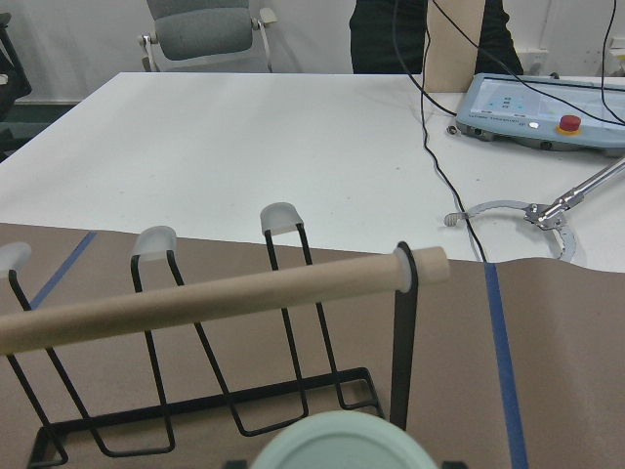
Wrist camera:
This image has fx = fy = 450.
[request] distance camera the point at (208, 221)
[reply] 66 centimetres.
[request] Looking at this photo, what's the depth of the point at (78, 213)?
[reply] 69 centimetres.
[request] Find the distance between the point at (110, 332) and the camera.
[reply] 16 centimetres.
